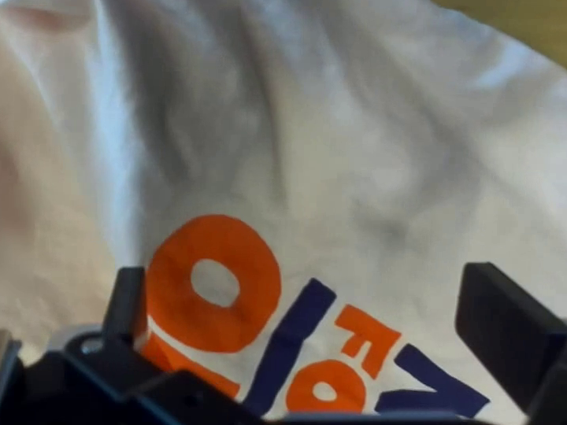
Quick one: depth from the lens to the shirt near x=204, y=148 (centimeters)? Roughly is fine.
Close to 19 cm.

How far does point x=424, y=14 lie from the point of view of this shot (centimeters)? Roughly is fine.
Looks like 19 cm.

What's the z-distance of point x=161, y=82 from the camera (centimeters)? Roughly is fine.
Point x=161, y=82 sits about 18 cm away.

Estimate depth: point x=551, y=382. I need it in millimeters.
Looks like 102 mm.

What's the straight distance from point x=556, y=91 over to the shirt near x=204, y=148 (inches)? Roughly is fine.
approx 5 in

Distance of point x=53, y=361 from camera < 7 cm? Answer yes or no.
No.

